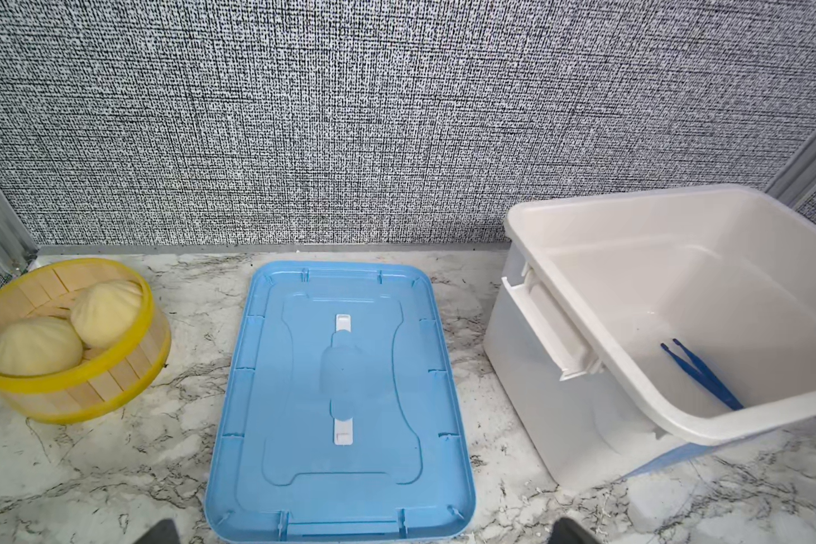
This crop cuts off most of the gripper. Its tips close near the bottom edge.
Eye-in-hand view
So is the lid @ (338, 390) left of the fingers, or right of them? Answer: Left.
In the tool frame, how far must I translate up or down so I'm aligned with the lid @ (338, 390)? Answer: 6.2 inches down.
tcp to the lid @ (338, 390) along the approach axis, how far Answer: ~11.0 inches.
